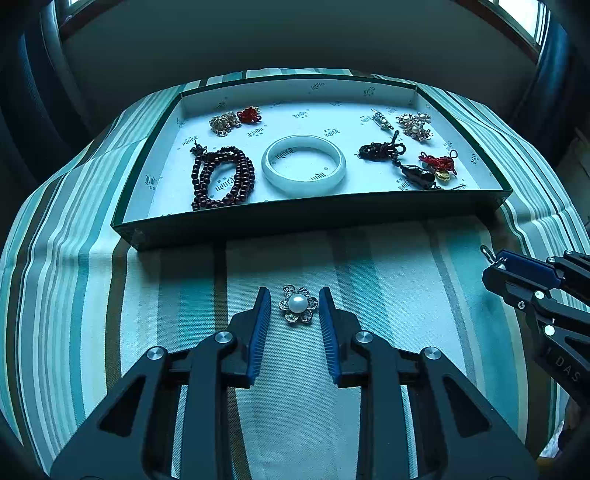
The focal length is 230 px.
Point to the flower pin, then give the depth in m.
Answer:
(298, 305), 0.120 m

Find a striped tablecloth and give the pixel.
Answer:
[92, 295]

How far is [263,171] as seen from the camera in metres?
0.172

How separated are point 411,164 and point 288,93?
0.573ft

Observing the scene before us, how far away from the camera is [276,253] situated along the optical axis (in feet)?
0.471

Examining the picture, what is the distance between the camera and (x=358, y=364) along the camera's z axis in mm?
66

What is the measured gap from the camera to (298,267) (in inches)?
5.48

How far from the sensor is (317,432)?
0.088 meters

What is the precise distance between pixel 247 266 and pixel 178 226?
0.049 metres

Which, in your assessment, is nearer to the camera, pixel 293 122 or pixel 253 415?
pixel 253 415

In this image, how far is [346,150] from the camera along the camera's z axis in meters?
0.197

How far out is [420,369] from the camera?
0.198 ft

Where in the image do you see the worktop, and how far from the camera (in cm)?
(387, 332), 11.7 cm

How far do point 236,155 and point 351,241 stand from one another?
0.118 meters

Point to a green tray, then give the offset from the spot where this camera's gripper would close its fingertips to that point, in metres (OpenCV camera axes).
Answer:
[313, 218], offset (0.012, -0.048, 0.006)

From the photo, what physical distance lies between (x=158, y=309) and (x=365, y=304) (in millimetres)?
131

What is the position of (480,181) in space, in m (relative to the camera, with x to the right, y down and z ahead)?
(0.200, -0.063, 0.178)

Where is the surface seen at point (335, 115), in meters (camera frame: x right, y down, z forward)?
(0.047, -0.144, 0.233)

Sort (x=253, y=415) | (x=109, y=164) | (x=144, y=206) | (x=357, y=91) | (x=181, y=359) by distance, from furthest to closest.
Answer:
1. (x=357, y=91)
2. (x=109, y=164)
3. (x=144, y=206)
4. (x=253, y=415)
5. (x=181, y=359)

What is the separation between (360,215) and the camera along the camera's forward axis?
0.461 ft

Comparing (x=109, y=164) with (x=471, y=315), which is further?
(x=109, y=164)
